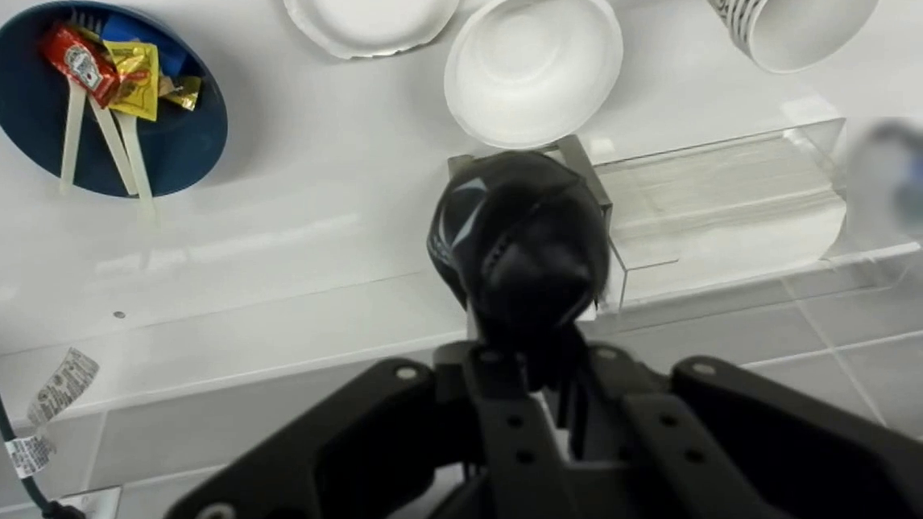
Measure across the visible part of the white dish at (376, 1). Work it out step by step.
Real span ≈ 13.7 cm
Opposite edges: (287, 12), (454, 12)
Span in pixels = 454 - 287 = 167 px
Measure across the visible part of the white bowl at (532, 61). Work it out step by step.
Real span ≈ 15.6 cm
Opposite edges: (448, 108), (619, 23)
Span in pixels = √((619 - 448)² + (108 - 23)²) = 191 px
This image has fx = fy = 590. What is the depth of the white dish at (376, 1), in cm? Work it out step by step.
Distance from the camera = focal length × real span / span in pixels = 590 × 13.7 / 167 = 48.4 cm
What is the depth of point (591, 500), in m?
0.087
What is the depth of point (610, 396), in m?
0.108
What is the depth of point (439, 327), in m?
0.709
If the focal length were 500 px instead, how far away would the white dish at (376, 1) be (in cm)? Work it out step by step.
Distance from the camera = focal length × real span / span in pixels = 500 × 13.7 / 167 = 41.0 cm
